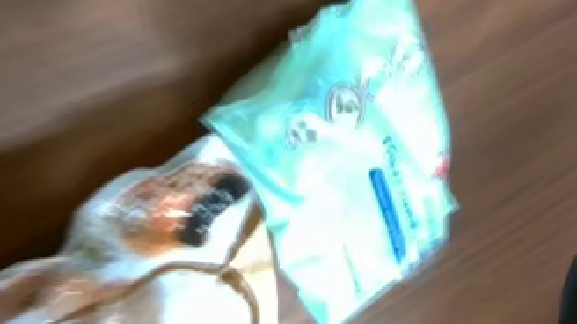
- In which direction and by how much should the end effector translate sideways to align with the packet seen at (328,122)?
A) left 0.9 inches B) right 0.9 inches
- B
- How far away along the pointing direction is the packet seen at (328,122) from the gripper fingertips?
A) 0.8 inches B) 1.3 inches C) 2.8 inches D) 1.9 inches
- C
